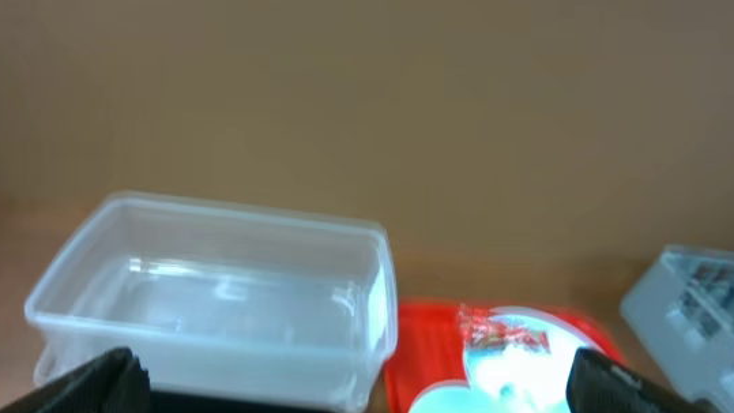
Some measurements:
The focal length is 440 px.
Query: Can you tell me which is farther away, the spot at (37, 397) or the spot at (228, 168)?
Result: The spot at (228, 168).
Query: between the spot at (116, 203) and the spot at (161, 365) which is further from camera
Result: The spot at (116, 203).
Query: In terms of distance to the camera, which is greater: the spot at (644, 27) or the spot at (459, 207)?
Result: The spot at (459, 207).
